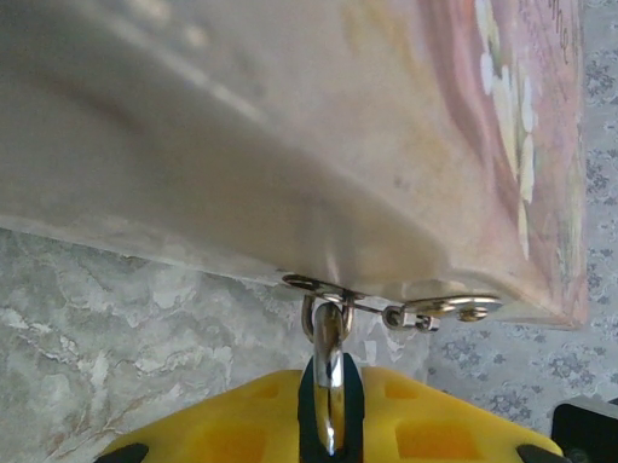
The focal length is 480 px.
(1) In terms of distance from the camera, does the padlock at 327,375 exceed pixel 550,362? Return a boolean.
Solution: false
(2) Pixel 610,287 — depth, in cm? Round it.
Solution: 53
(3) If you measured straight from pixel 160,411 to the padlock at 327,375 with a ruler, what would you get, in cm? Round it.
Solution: 11
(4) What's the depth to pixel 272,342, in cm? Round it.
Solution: 23
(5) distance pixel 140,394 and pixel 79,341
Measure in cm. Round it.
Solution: 3
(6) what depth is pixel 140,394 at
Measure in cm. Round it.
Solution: 15
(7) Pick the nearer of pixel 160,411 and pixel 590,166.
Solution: pixel 160,411
